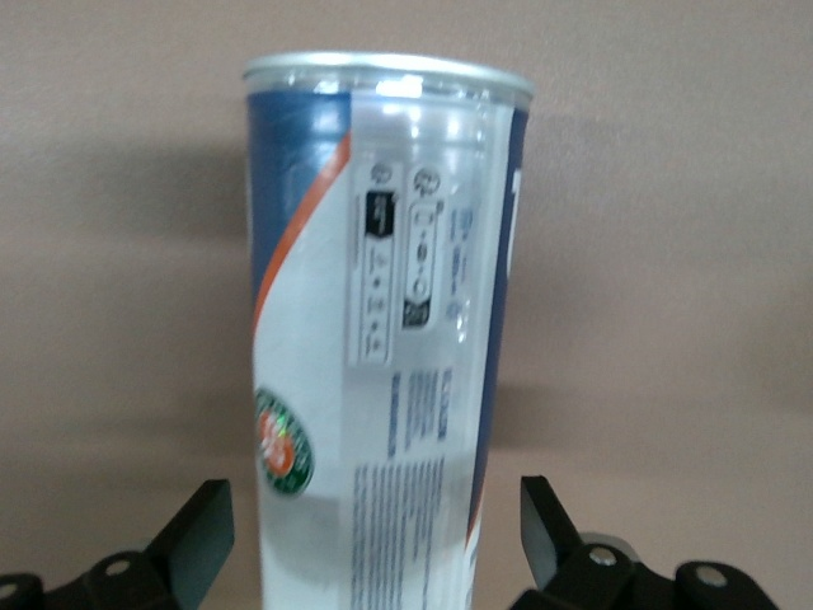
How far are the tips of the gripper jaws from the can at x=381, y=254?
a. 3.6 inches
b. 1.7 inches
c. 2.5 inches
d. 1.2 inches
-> a
